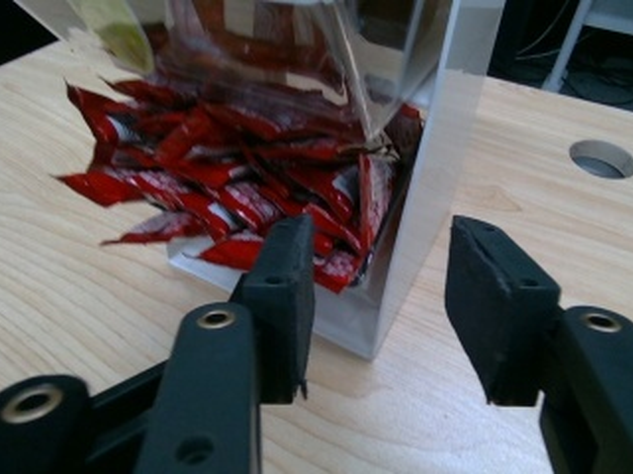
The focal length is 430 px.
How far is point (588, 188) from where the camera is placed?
11.66 inches

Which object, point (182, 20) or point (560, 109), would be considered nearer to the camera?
point (182, 20)

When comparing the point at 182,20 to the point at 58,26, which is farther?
the point at 58,26

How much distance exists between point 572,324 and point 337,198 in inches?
3.62

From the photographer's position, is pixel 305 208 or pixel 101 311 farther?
pixel 101 311

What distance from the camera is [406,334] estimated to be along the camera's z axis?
22.6cm

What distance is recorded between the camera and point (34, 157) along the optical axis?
13.62 inches

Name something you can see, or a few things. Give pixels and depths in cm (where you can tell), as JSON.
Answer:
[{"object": "white side wall", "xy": [422, 198]}, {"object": "red packets", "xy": [224, 194], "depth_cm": 15.5}]

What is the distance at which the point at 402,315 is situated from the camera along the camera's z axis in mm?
234

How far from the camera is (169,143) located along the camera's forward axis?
144mm

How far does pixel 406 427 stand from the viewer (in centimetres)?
19.4

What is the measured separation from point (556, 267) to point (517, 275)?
0.680 feet

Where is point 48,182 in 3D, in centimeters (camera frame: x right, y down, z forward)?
(-19.4, -4.0, 32.5)

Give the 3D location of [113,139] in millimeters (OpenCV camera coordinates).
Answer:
(-78, -38, 170)

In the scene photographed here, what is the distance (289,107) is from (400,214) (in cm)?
6.7

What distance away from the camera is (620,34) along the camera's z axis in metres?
1.622

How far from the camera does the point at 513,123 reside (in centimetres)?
35.3

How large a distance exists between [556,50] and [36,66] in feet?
5.741
